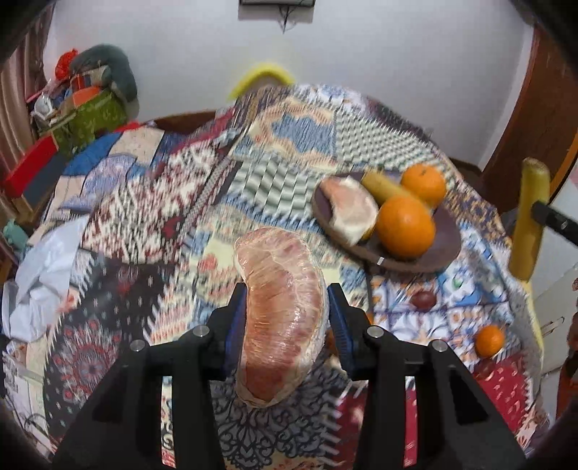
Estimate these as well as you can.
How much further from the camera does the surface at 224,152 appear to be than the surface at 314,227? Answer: ~3.1 inches
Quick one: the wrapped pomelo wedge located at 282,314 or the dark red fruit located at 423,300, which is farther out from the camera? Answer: the dark red fruit
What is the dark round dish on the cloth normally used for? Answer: Holding or serving food
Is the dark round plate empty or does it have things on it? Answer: The plate has several pieces of fruit on it.
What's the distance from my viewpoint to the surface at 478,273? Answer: ~7.8 inches
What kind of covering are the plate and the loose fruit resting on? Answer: A patterned patchwork cloth
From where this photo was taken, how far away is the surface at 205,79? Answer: ~41.1 inches
